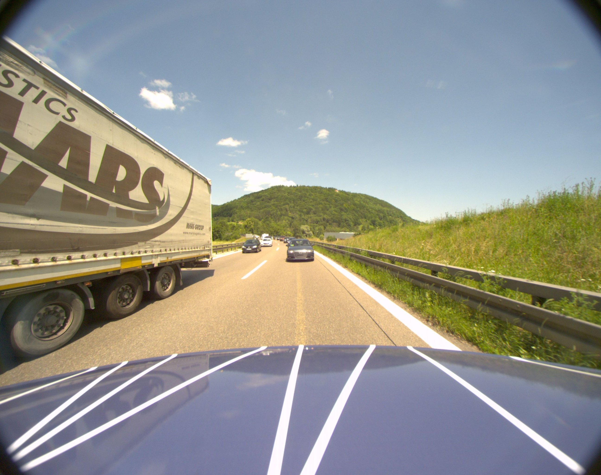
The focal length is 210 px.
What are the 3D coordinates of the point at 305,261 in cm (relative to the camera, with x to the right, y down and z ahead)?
(22, 125, 1247)

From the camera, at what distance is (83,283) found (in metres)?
3.41

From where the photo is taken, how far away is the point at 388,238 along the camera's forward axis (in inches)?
766

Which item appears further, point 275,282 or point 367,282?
point 275,282

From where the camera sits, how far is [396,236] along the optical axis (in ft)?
59.4

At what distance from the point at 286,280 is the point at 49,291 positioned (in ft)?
19.7

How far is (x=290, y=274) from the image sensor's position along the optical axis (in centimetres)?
927

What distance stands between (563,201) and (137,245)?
1291 cm

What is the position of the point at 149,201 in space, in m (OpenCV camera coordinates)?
(-3.58, -0.91, 4.96)

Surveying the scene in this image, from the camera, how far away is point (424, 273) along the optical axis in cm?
475

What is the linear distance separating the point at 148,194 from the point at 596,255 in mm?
9805

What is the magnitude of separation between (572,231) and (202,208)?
35.9 ft

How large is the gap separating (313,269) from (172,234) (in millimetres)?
6473

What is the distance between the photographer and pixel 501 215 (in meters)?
9.55

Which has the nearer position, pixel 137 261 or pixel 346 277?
pixel 137 261

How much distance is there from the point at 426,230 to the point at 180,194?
13.3 m

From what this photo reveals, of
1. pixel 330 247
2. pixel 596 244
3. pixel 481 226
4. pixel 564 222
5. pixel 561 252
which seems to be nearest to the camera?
pixel 596 244

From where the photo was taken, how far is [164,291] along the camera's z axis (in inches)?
225

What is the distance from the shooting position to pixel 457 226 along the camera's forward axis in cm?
1137

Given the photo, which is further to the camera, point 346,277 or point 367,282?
point 346,277

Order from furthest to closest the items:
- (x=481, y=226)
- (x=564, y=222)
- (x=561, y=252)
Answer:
(x=481, y=226), (x=564, y=222), (x=561, y=252)

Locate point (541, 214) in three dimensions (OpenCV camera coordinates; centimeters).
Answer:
(867, -90, 762)

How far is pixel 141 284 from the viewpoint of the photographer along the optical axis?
4.93m
